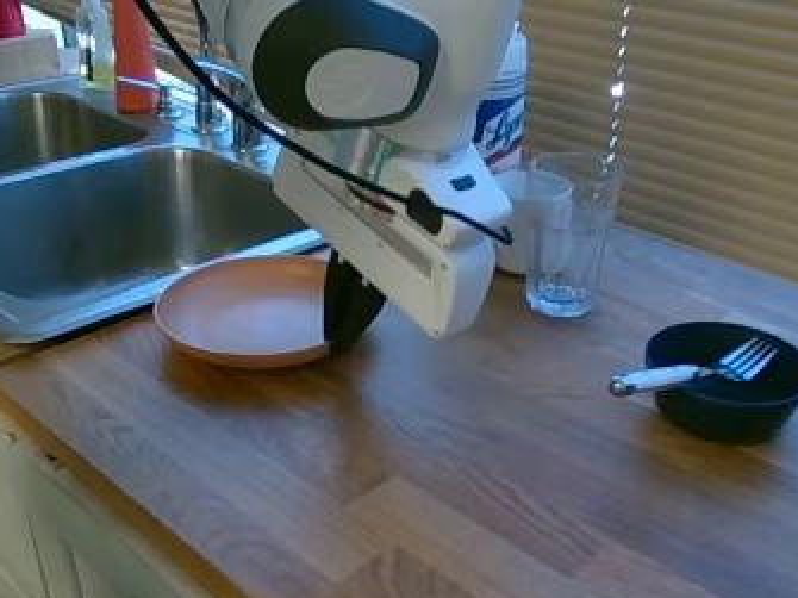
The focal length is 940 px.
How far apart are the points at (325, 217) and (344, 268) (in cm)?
4.0
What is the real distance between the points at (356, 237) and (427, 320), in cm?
8.4
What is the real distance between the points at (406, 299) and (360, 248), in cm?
5.2
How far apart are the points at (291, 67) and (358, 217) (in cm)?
17.6
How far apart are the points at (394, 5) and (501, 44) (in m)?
0.080
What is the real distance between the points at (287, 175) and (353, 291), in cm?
10.1
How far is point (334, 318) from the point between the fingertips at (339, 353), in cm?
3.9
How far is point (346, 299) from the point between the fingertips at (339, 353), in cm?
6.2
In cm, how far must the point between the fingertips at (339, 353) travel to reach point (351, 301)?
6.4
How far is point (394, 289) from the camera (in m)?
0.663
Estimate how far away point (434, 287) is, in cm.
63.4
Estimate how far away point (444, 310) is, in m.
0.630
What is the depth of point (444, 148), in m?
0.593
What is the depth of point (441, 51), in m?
0.535
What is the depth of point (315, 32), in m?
0.490
